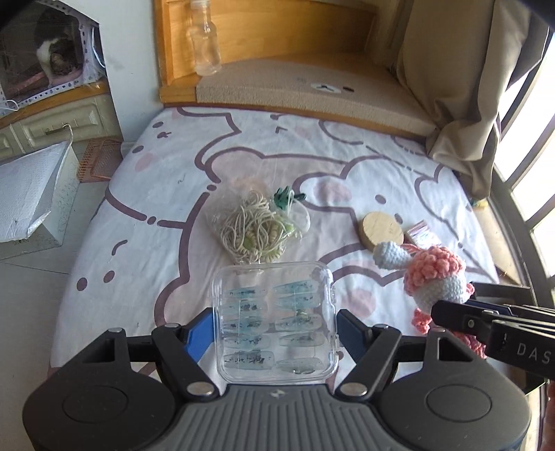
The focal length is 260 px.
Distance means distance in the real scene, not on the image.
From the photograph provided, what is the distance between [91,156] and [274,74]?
20.96 inches

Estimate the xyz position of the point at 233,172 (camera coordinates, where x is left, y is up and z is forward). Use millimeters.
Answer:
(66, 123, 377)

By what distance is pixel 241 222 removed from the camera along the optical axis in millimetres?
304

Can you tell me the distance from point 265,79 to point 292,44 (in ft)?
0.854

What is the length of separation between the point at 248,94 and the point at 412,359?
51.3 centimetres

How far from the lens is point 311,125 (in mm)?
475

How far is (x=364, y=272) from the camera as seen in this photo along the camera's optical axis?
316 millimetres

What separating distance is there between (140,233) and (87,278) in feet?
0.312

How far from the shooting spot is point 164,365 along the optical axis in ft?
0.236

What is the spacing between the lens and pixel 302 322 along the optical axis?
13.5cm

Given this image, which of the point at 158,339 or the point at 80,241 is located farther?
the point at 80,241

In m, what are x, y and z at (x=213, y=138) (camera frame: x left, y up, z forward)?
(0.114, 0.205, 0.420)

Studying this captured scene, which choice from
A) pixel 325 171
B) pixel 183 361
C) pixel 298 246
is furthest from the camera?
pixel 325 171

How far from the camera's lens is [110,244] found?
0.295m

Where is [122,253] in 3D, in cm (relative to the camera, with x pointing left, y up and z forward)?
(19.7, 0.0, 29.0)

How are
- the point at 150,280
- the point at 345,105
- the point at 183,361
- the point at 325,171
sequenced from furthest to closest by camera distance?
the point at 345,105, the point at 325,171, the point at 150,280, the point at 183,361

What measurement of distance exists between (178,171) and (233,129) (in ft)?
0.482

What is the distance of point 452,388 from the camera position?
0.171 feet

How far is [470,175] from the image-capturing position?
50.0 centimetres

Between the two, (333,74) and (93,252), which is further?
(333,74)

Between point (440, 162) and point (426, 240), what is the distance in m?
0.303

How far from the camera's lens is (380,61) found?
26.45 inches

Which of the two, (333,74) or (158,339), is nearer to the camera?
(158,339)
